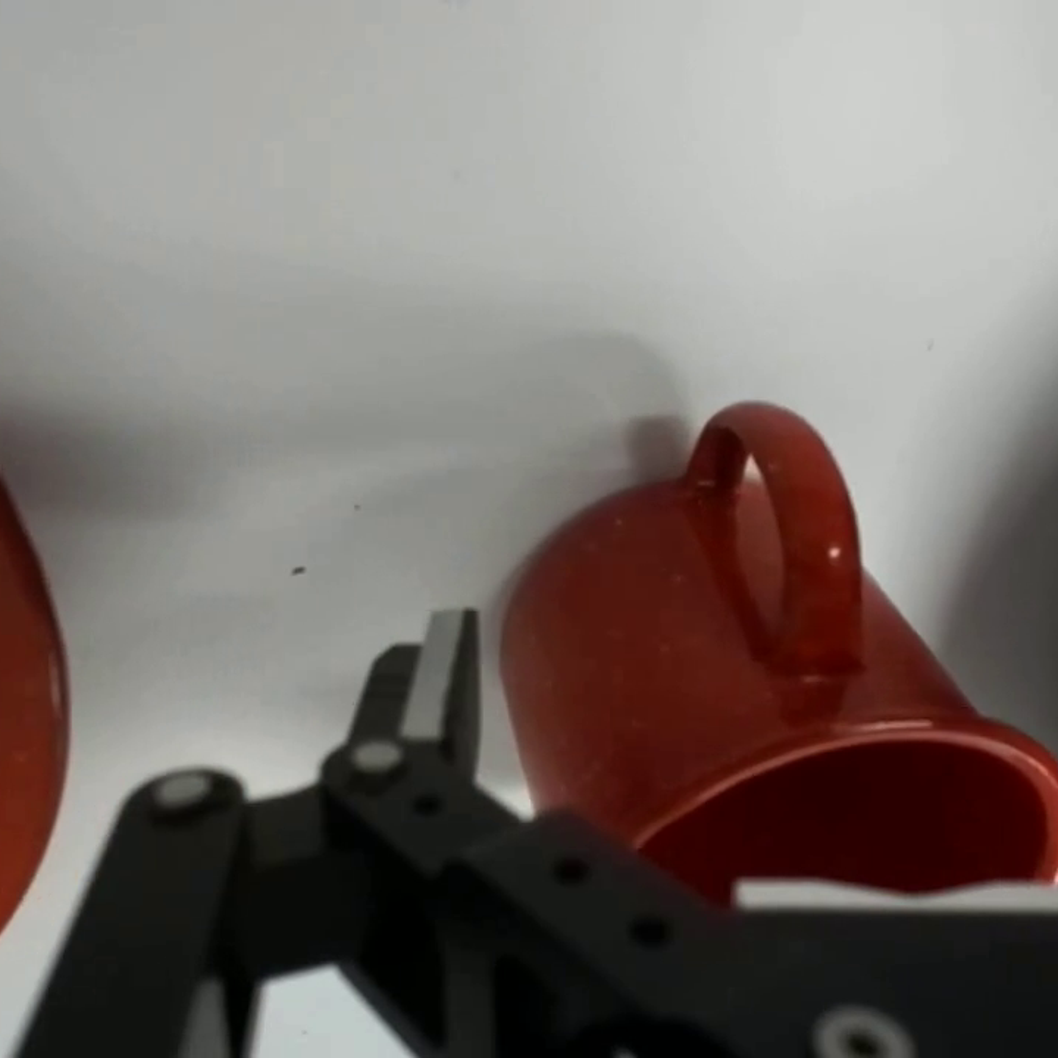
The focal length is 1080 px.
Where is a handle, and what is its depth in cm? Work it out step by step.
Pixel: (751, 431)
Edge pixels: (727, 409), (855, 669)
Size in the image = sqrt((855 - 727)^2 + (669 - 409)^2) = 290 px
True size: about 4.8 cm
Depth = focal length * true size / size in the image = 1080 * 4.8 / 290 = 17.9 cm
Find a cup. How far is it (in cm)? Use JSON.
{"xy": [745, 717], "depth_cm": 15.3}
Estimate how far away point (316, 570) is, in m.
0.210
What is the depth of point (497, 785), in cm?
24.8
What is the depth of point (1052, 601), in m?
0.259
